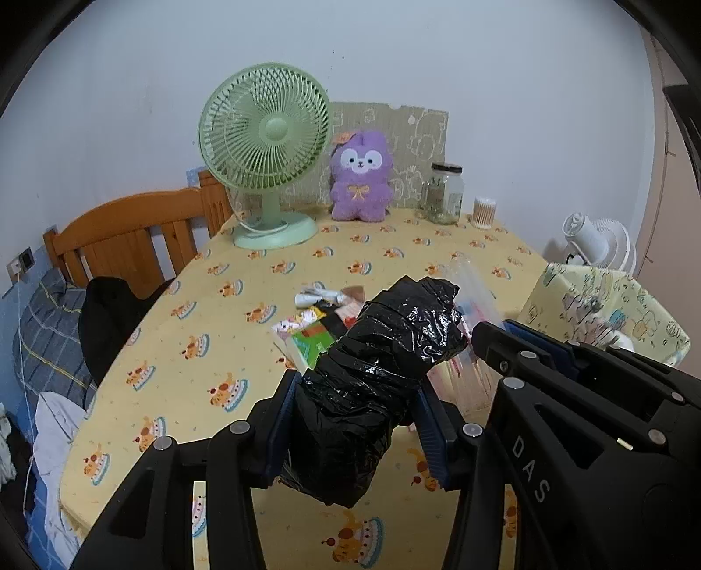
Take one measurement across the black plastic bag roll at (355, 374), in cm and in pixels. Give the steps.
Physical span ≈ 4.0 cm
Edge pixels: (325, 353), (407, 410)
Apparent span = √((407 − 325)² + (410 − 353)²) = 100 px
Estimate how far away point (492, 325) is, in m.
0.118
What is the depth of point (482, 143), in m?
0.569
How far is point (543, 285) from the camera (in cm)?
21.8
